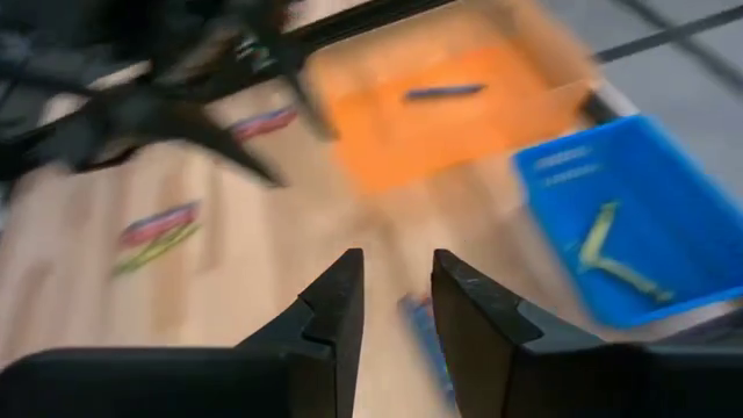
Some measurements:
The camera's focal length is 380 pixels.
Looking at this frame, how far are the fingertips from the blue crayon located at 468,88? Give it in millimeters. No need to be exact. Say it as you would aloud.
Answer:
Three hundred seventy-nine millimetres.
